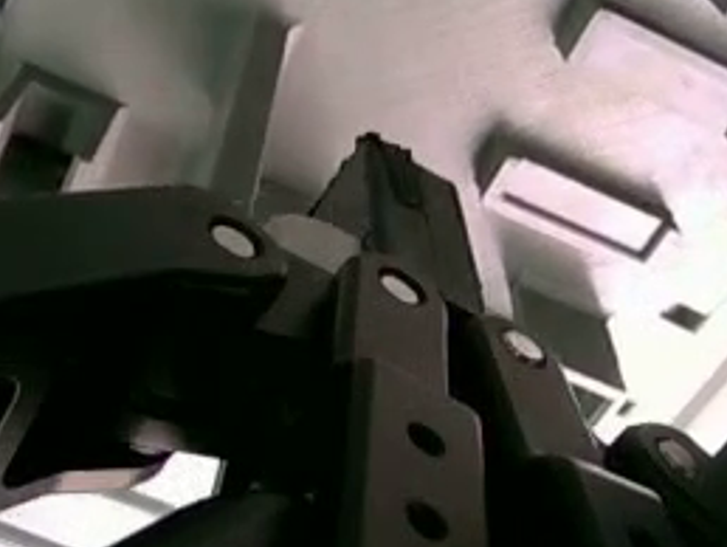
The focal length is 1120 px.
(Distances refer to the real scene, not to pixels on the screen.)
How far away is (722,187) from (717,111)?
0.03 metres

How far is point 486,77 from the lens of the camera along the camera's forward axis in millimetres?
315

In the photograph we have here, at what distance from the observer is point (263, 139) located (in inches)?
9.58

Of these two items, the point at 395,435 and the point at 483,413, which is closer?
the point at 395,435

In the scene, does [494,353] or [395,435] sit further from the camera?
[494,353]

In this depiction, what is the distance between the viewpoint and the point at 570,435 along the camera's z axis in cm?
11.9

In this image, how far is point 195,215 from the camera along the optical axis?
0.388ft

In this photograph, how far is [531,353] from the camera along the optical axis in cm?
13.4

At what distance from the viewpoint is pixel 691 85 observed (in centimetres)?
30.8

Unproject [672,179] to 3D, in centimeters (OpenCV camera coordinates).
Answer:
(9.0, -2.8, 33.2)

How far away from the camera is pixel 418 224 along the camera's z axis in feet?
0.50

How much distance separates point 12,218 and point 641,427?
2.87 inches

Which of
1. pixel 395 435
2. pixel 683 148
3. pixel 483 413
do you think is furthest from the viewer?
pixel 683 148

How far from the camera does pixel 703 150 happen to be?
32.8 centimetres

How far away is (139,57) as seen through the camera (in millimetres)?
313

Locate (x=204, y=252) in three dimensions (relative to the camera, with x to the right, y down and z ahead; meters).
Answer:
(-0.016, -0.002, 0.113)

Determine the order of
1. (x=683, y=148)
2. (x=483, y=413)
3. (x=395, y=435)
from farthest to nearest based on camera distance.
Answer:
(x=683, y=148), (x=483, y=413), (x=395, y=435)

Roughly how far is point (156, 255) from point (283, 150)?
0.22 metres

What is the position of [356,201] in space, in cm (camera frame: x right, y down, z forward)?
(-0.1, -1.0, 15.2)

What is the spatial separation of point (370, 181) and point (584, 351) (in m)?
0.20

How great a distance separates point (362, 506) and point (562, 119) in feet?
0.83

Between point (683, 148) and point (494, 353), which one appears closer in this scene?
point (494, 353)
